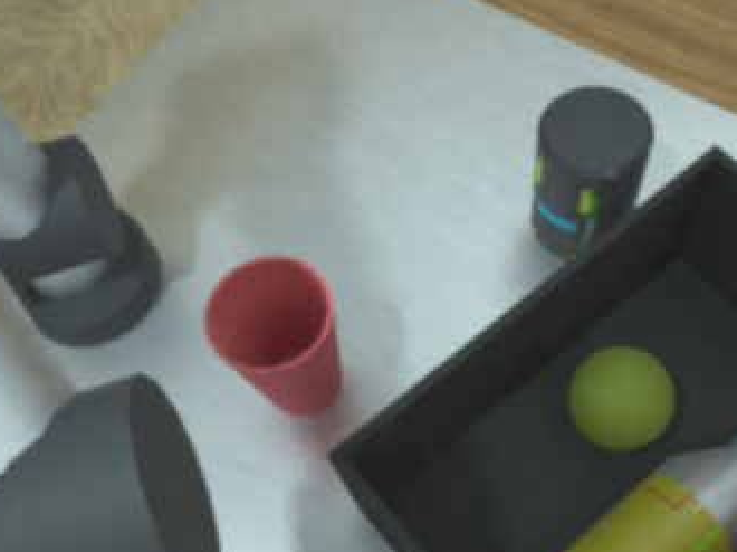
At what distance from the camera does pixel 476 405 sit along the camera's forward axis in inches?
21.45

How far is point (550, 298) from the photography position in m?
0.492

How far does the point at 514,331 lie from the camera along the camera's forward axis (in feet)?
1.613

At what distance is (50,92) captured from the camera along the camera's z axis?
708 mm

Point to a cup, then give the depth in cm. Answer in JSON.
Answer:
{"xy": [278, 329], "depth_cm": 59.0}

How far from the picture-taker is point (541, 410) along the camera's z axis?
56.9cm

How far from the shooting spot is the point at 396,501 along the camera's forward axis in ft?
1.810

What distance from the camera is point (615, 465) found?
54.3 centimetres

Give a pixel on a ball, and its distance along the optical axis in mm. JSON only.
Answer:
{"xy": [621, 398], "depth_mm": 499}

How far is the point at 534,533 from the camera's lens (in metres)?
0.529

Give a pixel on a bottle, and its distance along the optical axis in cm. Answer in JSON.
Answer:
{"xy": [655, 546], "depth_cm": 45.4}
